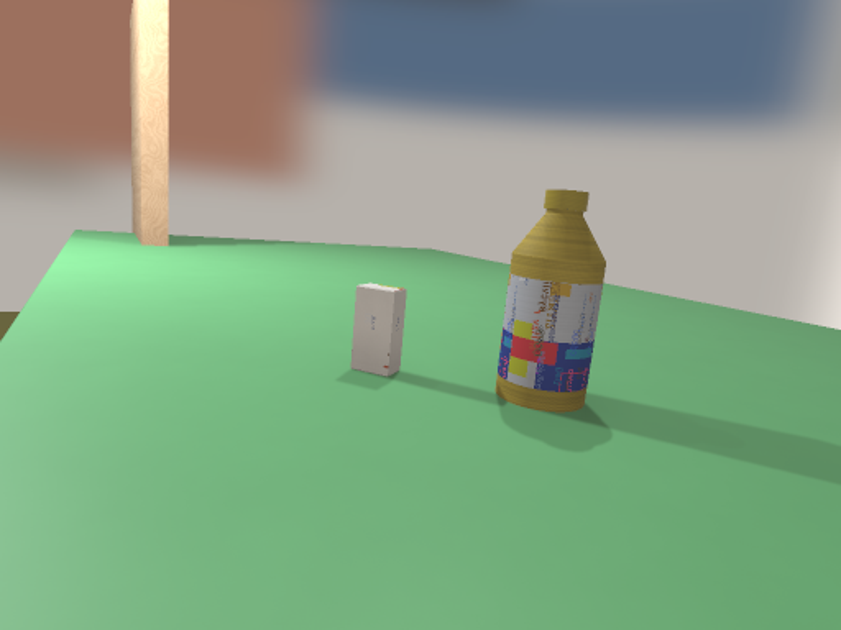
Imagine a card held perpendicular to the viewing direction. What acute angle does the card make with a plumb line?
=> About 11 degrees.
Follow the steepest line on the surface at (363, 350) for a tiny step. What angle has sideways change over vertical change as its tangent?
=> About 0 degrees.
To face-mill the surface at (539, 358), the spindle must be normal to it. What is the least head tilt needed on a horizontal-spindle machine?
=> About 0 degrees.
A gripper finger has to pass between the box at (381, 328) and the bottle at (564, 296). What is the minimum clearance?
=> About 8 cm.
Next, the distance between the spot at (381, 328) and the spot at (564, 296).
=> About 14 cm.
